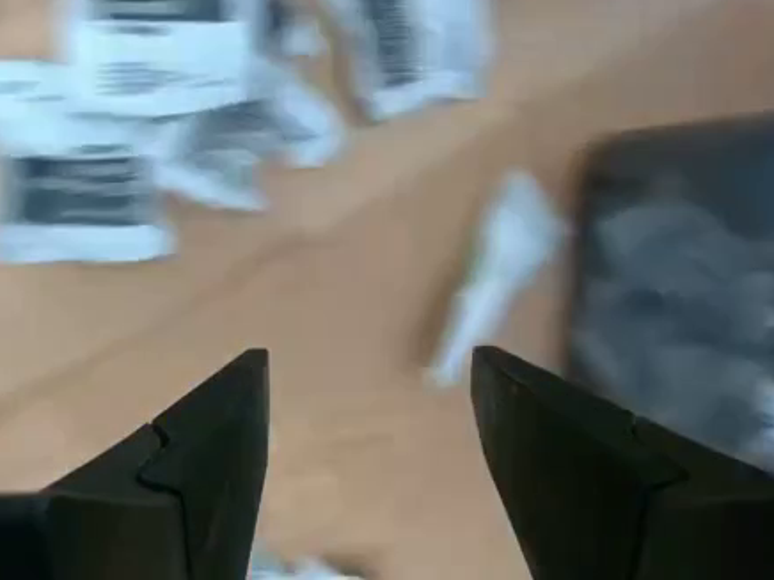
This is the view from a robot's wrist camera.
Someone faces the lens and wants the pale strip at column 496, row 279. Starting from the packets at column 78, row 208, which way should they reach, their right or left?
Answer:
left
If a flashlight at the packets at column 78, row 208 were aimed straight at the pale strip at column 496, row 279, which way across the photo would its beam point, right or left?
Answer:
right
